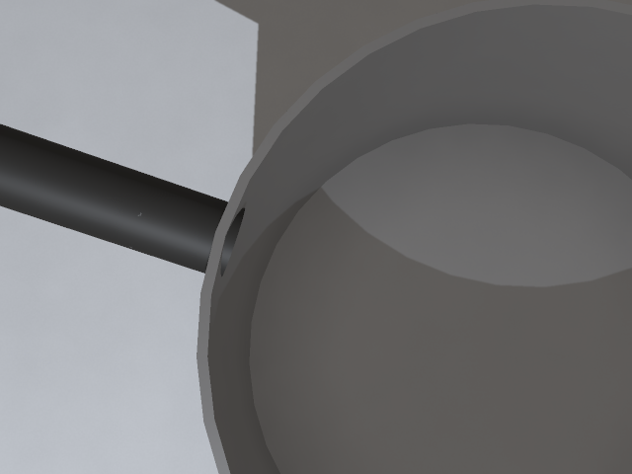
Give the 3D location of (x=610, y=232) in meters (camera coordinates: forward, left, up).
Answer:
(0.357, -0.120, 0.002)

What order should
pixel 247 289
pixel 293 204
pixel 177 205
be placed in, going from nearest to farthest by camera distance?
pixel 177 205 → pixel 247 289 → pixel 293 204

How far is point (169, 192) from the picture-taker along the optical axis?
24.6 centimetres

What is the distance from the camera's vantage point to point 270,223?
31.5 cm

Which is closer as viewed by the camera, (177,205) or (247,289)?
(177,205)

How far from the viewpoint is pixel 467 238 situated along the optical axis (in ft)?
1.169

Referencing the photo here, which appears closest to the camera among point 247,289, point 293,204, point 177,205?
point 177,205

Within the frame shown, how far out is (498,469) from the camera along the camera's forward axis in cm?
34.2

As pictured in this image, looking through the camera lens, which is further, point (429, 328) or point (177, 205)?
point (429, 328)

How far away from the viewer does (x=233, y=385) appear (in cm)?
28.8

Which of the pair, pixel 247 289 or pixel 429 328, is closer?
pixel 247 289

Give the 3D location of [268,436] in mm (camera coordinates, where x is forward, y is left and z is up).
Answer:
(344, 19, -78)

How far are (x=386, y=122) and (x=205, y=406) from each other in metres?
0.142

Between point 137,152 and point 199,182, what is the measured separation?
2.9 centimetres

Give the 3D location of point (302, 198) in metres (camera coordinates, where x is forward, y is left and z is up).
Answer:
(0.347, 0.005, 0.015)

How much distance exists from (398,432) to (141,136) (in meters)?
0.160

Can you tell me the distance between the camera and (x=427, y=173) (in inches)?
14.20

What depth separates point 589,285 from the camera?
13.91 inches

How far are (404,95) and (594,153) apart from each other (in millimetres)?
99

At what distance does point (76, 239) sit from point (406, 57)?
0.538 feet

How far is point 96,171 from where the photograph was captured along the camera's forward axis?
24.2 centimetres

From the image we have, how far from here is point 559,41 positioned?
0.280m

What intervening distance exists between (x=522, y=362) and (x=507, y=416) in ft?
0.072
